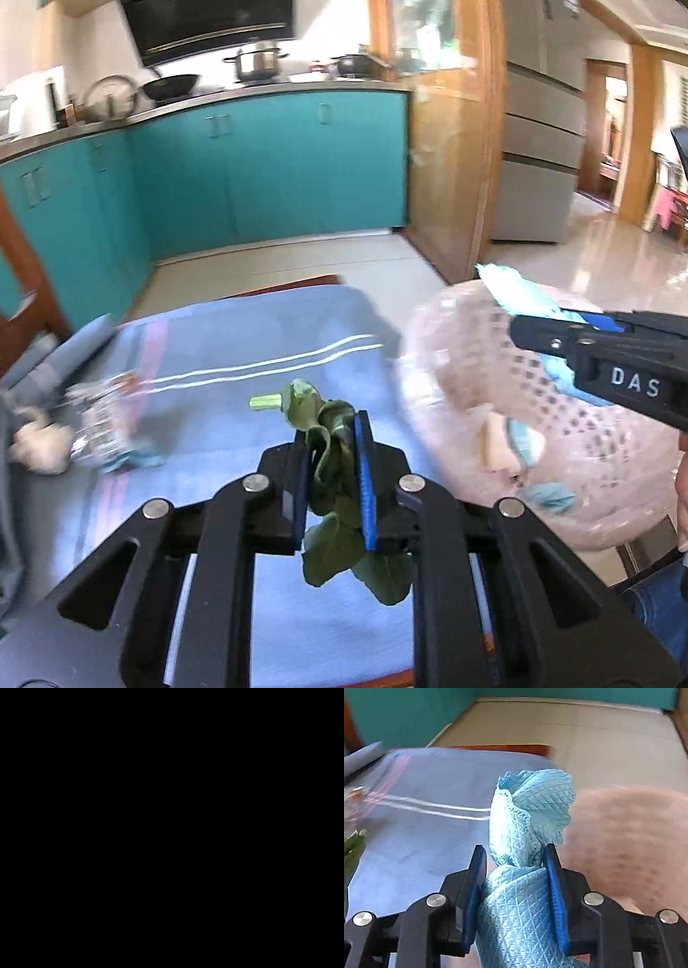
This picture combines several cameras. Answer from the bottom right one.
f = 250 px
does the spot at column 678, row 755 sit further than 2000 mm away from the lens
Answer:
No.
checking depth order, the spot at column 409, row 735 or the light blue textured cloth at column 532, row 851 nearer the camera?
Answer:
light blue textured cloth at column 532, row 851
Tell me how far into the scene the spot at column 440, row 827 sits, measured from the camera. [mm] Just the number.
Answer:
281
